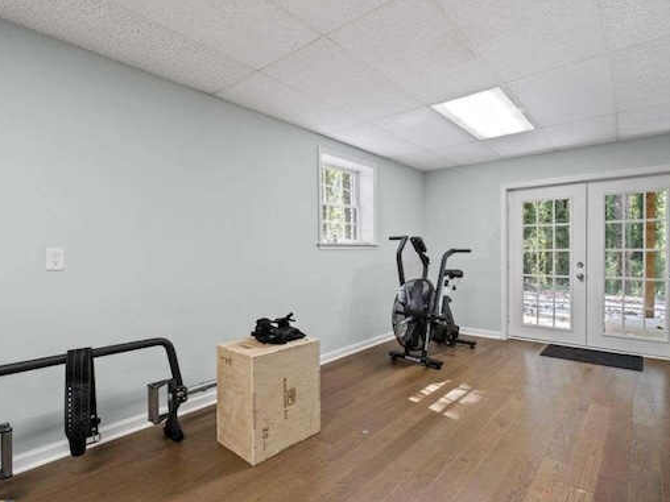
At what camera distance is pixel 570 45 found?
2.13m

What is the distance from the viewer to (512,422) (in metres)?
2.48

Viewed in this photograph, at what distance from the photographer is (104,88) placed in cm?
238

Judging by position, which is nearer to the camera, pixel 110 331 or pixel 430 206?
pixel 110 331

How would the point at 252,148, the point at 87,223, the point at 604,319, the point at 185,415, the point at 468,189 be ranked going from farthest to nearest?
1. the point at 468,189
2. the point at 604,319
3. the point at 252,148
4. the point at 185,415
5. the point at 87,223

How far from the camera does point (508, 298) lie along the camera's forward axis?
4.79 meters

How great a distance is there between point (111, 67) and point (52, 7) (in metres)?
0.50

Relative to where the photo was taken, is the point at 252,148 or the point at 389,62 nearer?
the point at 389,62

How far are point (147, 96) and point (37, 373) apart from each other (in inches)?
72.2

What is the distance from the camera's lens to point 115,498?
6.05 ft

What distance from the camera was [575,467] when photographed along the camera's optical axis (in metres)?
1.95

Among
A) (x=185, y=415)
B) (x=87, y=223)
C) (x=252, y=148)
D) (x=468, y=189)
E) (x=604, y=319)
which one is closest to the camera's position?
(x=87, y=223)

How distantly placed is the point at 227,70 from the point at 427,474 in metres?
2.77

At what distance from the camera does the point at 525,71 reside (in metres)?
2.47

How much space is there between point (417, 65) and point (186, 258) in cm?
212

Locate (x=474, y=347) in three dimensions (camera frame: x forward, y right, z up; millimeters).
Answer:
(4374, 1680, -1156)

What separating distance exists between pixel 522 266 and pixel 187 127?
13.8ft

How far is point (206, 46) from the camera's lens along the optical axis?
2257 mm

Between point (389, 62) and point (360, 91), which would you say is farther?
point (360, 91)

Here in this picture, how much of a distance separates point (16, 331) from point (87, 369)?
45 cm

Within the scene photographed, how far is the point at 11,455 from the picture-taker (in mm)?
1802

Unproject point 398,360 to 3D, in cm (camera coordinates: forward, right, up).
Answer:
(394, 69, -117)

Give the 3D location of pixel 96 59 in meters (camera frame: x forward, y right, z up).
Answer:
(2.35, -1.47, 1.19)
